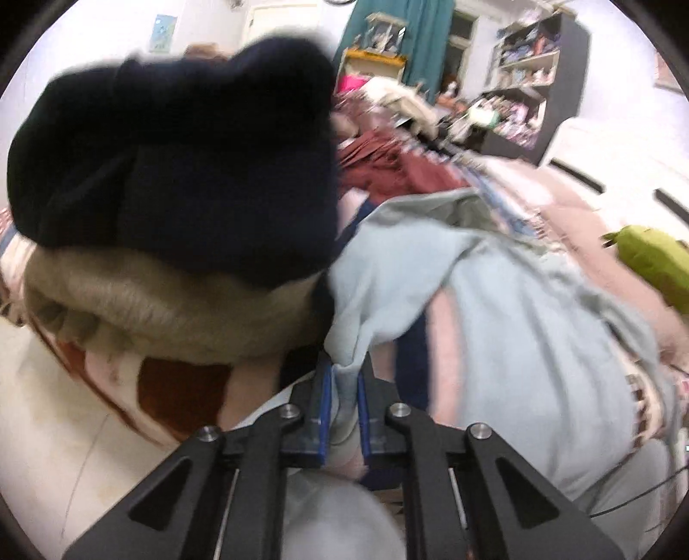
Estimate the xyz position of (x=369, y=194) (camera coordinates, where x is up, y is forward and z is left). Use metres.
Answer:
(0.158, 0.413, -0.044)

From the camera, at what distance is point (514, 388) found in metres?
0.164

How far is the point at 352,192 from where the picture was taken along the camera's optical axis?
0.416 metres

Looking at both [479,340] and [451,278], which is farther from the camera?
[451,278]

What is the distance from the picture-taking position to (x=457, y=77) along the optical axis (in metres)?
2.044

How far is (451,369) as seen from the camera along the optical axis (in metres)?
0.176

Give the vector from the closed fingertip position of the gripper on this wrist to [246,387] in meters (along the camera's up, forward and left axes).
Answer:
(-0.022, 0.011, 0.056)

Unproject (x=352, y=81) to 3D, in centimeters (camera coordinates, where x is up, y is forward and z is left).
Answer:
(217.7, 210.7, -10.0)

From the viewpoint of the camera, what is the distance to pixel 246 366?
0.148 m

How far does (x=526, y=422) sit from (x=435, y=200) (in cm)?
30.6

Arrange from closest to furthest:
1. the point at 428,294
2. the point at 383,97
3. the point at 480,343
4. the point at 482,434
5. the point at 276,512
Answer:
1. the point at 276,512
2. the point at 482,434
3. the point at 480,343
4. the point at 428,294
5. the point at 383,97

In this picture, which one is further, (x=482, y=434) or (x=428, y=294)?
(x=428, y=294)

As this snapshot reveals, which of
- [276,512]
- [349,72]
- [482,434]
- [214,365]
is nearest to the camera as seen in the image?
[276,512]

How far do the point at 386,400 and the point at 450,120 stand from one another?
2.887 m

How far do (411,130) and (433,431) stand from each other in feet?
6.842

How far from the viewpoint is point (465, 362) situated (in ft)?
0.595

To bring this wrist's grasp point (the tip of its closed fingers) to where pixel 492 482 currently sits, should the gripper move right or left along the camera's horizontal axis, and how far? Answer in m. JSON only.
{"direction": "right", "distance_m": 0.038}

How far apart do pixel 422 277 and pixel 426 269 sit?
0.70 inches

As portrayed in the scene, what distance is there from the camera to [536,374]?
175 mm

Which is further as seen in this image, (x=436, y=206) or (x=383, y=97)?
(x=383, y=97)

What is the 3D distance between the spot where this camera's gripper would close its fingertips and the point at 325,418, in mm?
51

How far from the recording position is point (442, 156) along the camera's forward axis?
1208 mm

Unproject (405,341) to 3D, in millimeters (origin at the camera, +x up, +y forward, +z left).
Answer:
(-37, 189, -47)

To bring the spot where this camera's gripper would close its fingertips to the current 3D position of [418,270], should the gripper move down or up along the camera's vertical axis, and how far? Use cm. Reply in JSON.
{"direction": "up", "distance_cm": 5.5}

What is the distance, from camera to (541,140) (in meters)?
1.087

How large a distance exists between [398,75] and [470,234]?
281.0 centimetres
